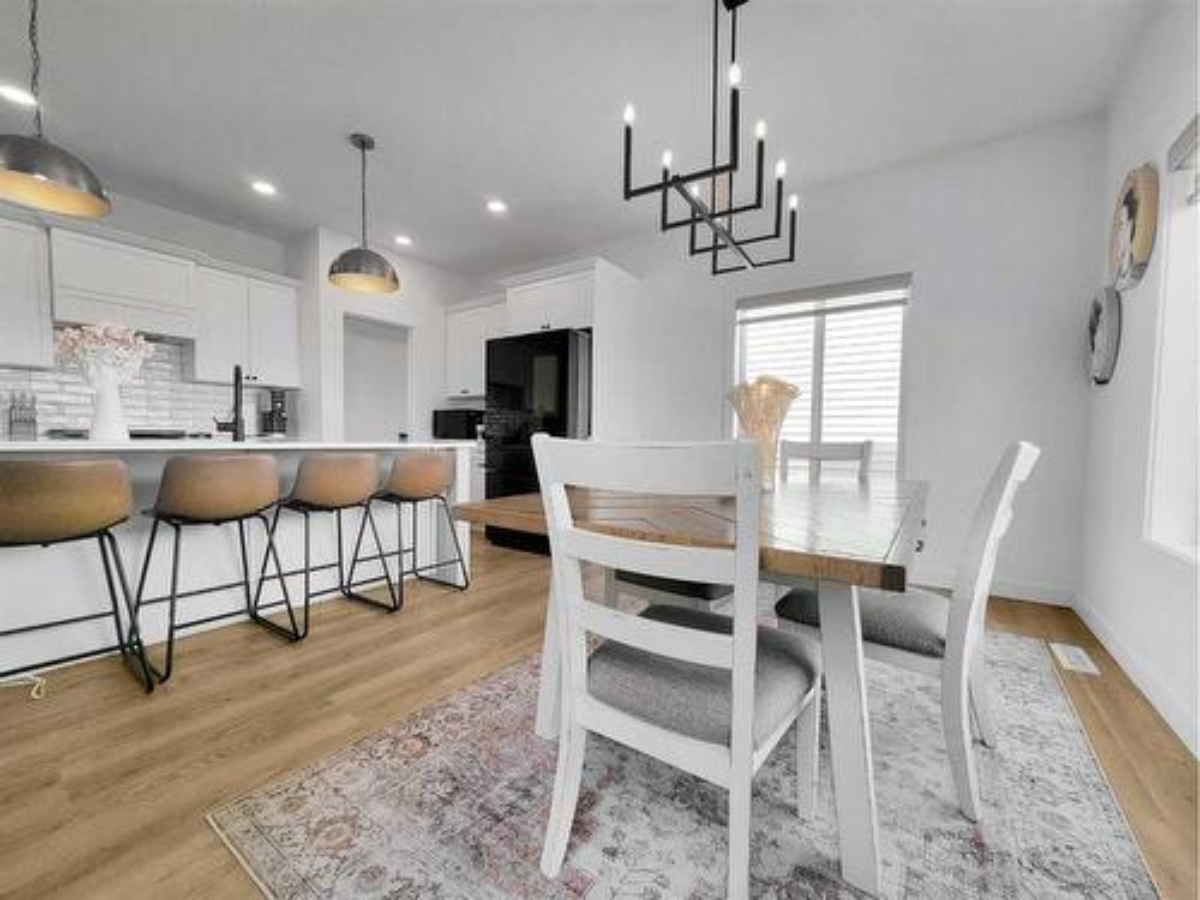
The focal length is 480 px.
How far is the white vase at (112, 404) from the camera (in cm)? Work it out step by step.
Opposite edges: (109, 365), (109, 442)
Physical size ≈ 33.2 cm
Apparent size = 442 − 365 = 77 px
Depth = focal length × physical size / apparent size = 480 × 33.2 / 77 = 207.0 cm
